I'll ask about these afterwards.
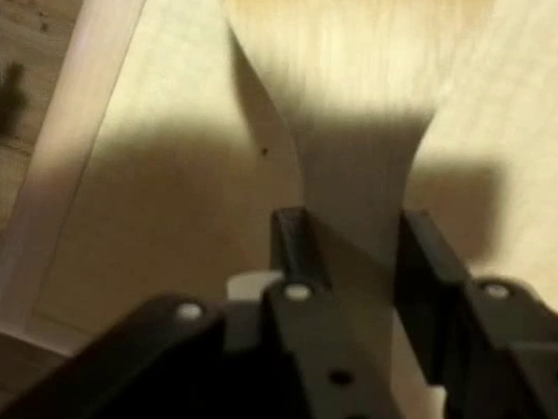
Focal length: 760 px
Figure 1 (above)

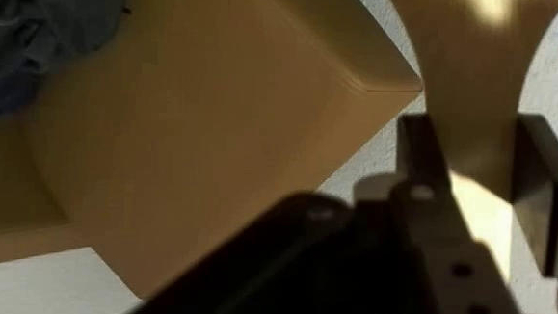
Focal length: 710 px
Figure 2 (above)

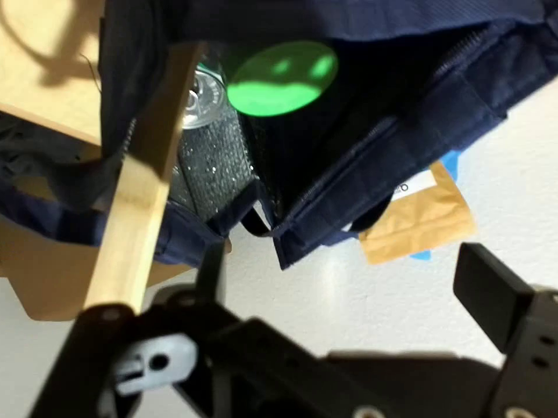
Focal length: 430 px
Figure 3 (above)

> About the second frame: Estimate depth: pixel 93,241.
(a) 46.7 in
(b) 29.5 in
(a) 46.7 in
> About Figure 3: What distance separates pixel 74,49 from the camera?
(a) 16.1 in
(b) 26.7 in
(a) 16.1 in
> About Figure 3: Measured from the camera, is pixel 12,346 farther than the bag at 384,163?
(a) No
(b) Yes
(b) Yes
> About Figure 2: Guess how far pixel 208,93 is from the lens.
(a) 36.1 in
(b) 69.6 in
(a) 36.1 in
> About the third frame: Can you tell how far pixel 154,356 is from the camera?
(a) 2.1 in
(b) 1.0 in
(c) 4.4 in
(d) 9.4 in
(c) 4.4 in
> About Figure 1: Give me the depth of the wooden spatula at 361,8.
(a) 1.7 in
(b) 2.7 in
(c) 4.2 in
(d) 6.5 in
(d) 6.5 in
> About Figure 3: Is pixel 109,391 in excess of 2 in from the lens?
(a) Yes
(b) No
(a) Yes
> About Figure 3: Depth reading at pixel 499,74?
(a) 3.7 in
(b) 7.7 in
(b) 7.7 in
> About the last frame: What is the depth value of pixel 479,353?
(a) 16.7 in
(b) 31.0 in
(b) 31.0 in
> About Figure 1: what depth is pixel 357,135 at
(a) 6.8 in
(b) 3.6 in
(a) 6.8 in
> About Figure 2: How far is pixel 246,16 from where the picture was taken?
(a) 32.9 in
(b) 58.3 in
(a) 32.9 in
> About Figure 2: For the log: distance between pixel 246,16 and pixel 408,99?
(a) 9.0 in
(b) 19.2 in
(a) 9.0 in
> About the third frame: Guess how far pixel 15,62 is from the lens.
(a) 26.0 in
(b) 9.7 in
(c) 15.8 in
(c) 15.8 in
